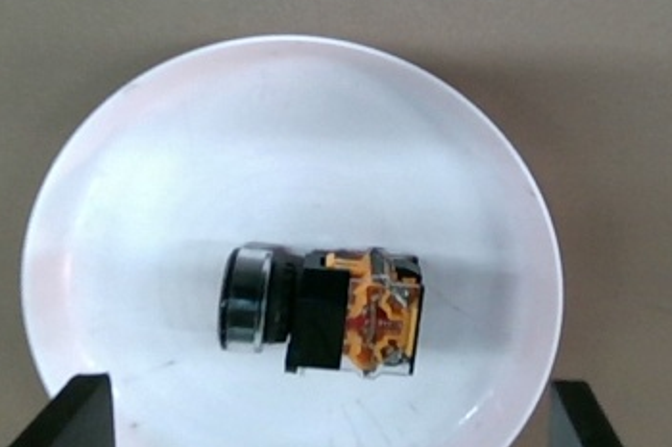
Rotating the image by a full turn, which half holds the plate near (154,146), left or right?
left
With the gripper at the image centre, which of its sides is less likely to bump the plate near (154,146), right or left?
right
